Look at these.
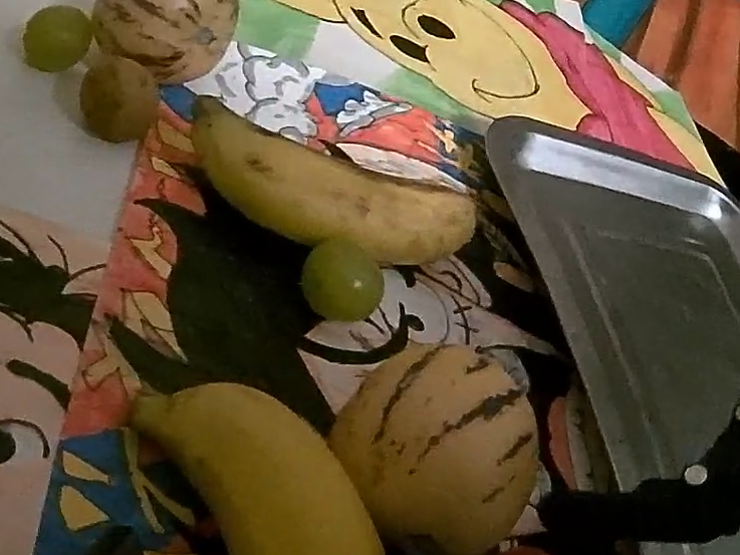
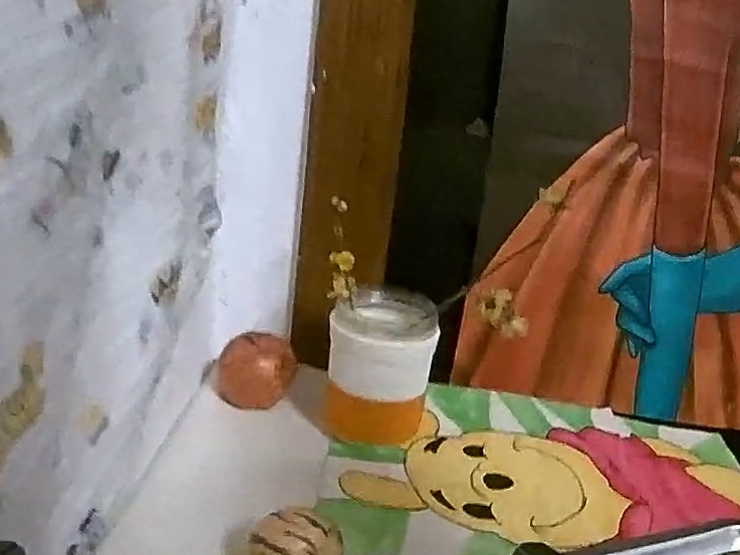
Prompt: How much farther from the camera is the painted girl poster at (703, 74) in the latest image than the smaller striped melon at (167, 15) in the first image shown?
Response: 44.4 cm.

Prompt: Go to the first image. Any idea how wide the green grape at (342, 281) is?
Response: Around 2.6 cm.

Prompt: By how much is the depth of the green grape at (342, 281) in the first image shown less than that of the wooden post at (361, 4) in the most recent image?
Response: 31.2 cm.

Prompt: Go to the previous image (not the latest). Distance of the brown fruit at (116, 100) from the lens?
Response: Around 22.1 cm.

